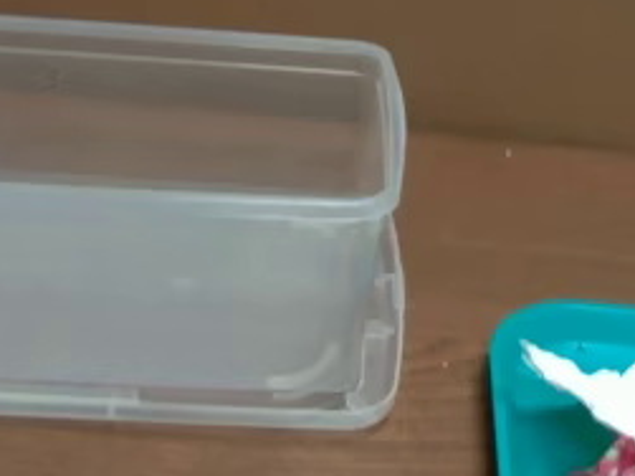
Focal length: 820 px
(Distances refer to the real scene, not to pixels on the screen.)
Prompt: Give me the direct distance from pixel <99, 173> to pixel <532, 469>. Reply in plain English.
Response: About 30.1 cm, straight-line.

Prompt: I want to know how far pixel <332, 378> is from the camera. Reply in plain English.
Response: Close to 34.5 cm.

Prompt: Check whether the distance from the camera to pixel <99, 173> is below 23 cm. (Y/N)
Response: N.

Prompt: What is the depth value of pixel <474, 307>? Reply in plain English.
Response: About 41.8 cm.

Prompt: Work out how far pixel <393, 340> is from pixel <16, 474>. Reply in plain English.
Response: Somewhere around 16.8 cm.

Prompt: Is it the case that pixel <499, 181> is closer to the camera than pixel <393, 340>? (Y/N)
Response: N.

